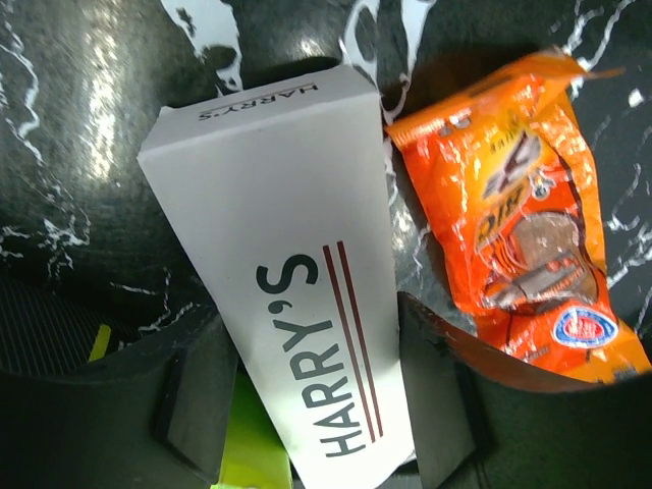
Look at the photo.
**camera to the spot at (264, 126) distance pls
Give it in cm. Roughly is fine.**
Roughly 9cm

**For my depth test, please say which of the spot at (264, 219) and the spot at (182, 289) is the farther object.**
The spot at (182, 289)

**How much distance lies between the spot at (182, 289) and the spot at (189, 138), point to point? Give it in cm. Roughly is fine.**
Roughly 8cm

**Distance of the spot at (219, 42) from the lens? Give it in cm. Roughly is fine.**
Roughly 11cm

**What's the range from the camera to the spot at (189, 138)? Give it in cm. Roughly is fine.**
Roughly 9cm

**What's the distance from my viewpoint to the spot at (40, 280)? Give it in cm. Roughly is fine.**
Roughly 13cm

**Need depth of the spot at (488, 172) from the camera. Give it in cm. Roughly is fine.**
Roughly 12cm

